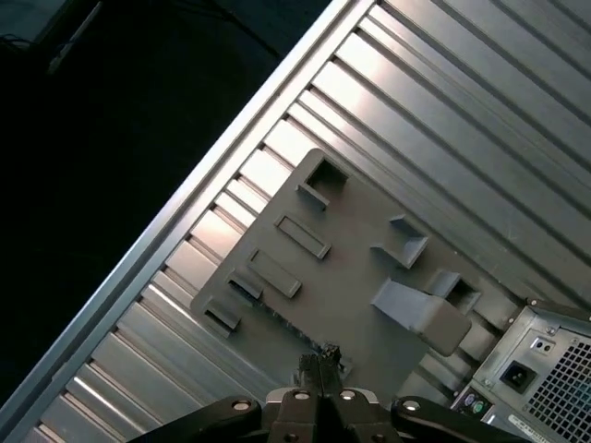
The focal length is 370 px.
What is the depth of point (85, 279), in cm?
117.2
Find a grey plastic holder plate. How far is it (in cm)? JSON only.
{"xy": [300, 281], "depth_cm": 36.4}
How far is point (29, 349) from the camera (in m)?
1.163
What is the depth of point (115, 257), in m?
1.175
